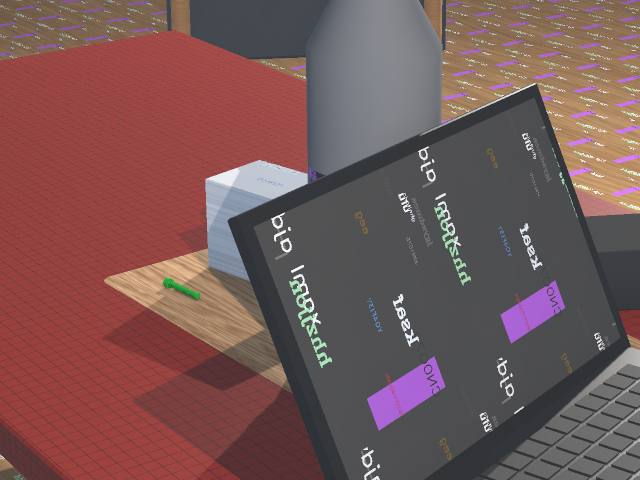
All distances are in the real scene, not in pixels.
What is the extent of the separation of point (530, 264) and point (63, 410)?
0.324 m

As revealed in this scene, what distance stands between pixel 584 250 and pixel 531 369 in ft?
0.373

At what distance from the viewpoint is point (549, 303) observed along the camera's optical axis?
109.8cm

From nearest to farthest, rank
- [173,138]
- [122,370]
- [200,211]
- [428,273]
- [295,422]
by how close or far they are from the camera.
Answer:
[428,273] → [295,422] → [122,370] → [200,211] → [173,138]

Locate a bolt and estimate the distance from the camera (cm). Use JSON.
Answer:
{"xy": [180, 288], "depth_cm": 127.9}

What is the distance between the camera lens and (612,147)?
13.113 feet

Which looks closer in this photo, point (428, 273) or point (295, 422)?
point (428, 273)

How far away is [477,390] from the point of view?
102.5cm

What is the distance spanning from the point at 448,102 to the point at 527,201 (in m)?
3.274

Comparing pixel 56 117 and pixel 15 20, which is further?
pixel 15 20

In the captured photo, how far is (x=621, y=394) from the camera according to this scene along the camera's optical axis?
1.090m

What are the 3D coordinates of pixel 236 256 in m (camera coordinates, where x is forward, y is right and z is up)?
(1.304, -0.066, -0.013)

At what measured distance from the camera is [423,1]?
8.196 ft

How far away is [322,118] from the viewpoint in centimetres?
105.6

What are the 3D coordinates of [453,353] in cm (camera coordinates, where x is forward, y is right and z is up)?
(101.5, 8.2, -6.9)

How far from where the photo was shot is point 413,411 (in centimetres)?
97.8

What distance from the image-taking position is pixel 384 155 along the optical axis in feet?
3.305

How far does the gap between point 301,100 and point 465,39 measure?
325.6 centimetres
